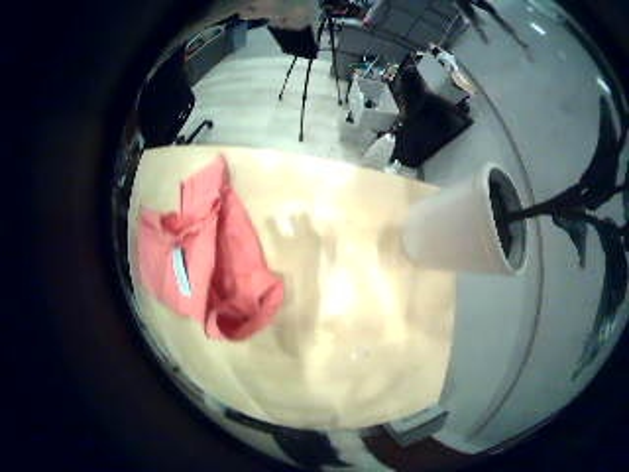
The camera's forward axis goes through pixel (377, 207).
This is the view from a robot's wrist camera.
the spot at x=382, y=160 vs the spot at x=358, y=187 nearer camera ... The spot at x=358, y=187.
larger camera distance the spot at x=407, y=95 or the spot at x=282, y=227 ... The spot at x=407, y=95.
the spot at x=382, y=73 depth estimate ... 103 cm.
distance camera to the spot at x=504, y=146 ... 60 cm.
